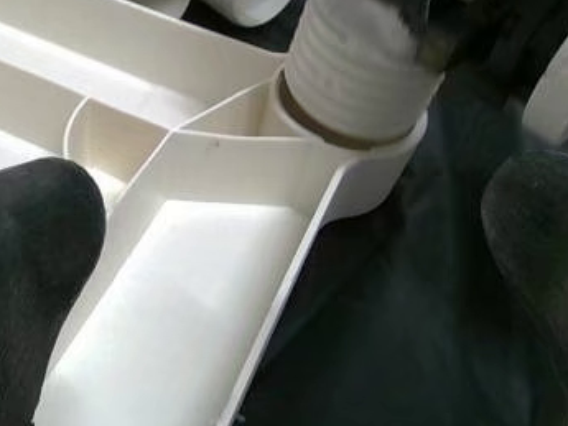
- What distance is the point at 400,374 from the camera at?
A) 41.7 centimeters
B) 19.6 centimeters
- B
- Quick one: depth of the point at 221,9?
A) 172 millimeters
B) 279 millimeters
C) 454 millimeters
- B
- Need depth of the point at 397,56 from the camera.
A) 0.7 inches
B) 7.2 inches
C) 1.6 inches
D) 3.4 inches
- B
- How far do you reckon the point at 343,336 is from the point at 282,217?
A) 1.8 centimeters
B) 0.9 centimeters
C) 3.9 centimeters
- C
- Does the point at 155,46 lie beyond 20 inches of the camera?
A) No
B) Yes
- A
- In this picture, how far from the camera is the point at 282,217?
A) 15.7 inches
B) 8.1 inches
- B
